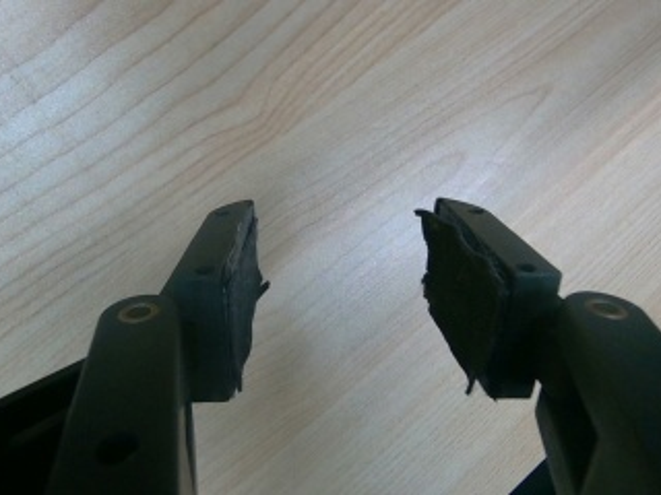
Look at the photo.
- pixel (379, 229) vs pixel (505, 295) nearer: pixel (505, 295)
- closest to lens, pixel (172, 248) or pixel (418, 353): pixel (172, 248)
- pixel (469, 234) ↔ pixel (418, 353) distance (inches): 4
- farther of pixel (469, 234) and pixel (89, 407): pixel (469, 234)
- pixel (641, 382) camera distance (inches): 2
